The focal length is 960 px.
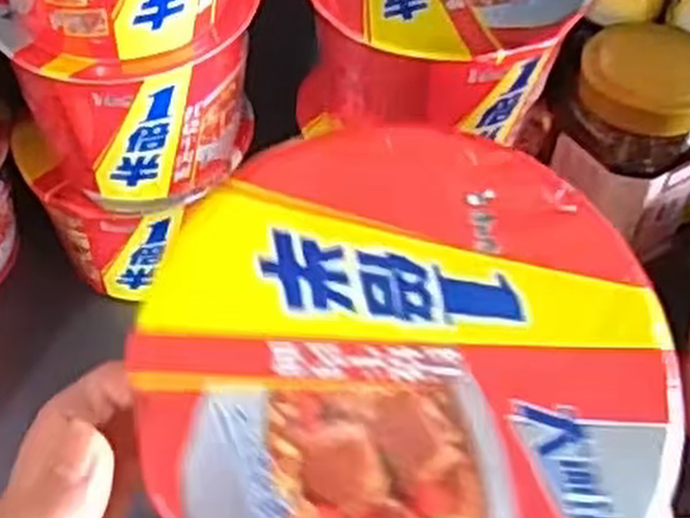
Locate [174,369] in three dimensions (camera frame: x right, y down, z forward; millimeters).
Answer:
(-49, 31, 269)

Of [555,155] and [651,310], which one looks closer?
[651,310]

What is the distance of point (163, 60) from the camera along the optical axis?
447 mm

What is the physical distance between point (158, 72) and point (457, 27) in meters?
0.145

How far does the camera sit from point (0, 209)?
57.2cm

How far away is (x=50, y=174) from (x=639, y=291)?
1.199ft

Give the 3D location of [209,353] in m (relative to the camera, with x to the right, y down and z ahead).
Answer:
(-0.039, 0.027, 0.271)

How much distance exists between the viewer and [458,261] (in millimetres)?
281

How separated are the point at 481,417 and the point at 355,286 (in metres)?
0.048

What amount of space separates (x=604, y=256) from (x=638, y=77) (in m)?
0.281

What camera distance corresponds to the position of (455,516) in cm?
26.4

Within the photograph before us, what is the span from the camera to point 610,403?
0.273 metres

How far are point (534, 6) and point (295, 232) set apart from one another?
0.252 m

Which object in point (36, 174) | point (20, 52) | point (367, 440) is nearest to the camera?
point (367, 440)

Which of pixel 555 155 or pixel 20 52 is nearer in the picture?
pixel 20 52

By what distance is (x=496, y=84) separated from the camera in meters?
0.481

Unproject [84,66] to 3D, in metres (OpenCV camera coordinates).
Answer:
(-0.126, -0.093, 0.442)

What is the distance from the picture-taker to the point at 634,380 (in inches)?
10.82

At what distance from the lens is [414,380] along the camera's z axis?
0.273m

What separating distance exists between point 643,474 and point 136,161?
311 mm

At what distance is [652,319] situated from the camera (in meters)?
0.276

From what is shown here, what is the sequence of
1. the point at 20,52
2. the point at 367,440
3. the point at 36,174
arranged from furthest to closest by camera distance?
1. the point at 36,174
2. the point at 20,52
3. the point at 367,440
